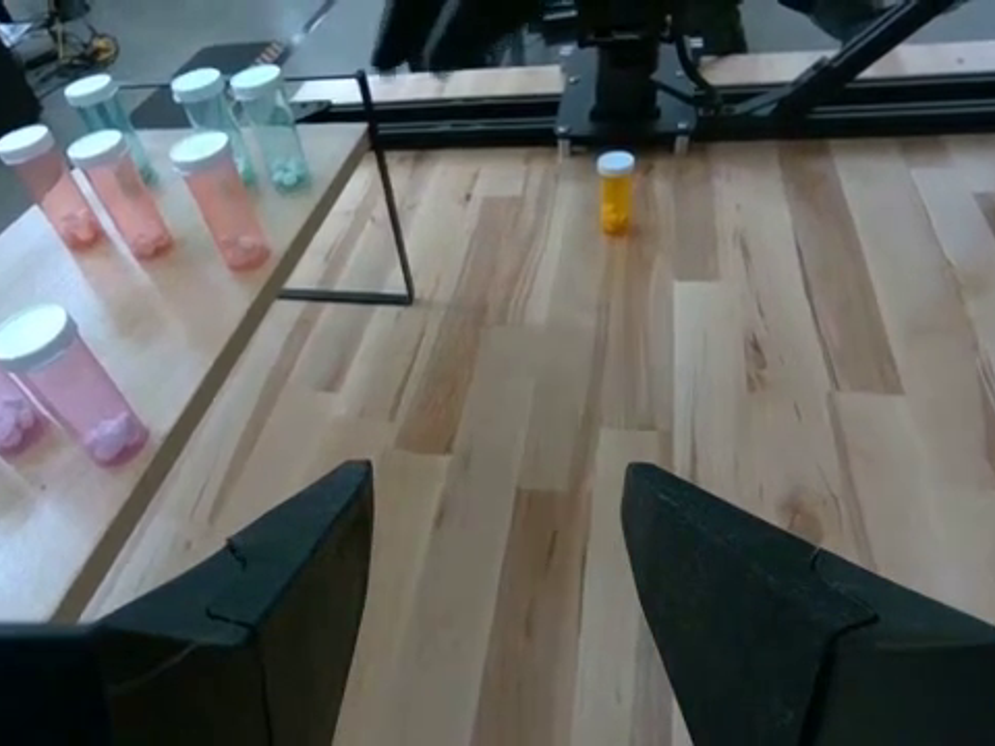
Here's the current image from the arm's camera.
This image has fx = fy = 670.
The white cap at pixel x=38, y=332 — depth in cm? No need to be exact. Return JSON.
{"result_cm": 21}
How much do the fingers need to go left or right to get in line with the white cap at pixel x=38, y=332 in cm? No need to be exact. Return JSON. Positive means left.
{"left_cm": 14}
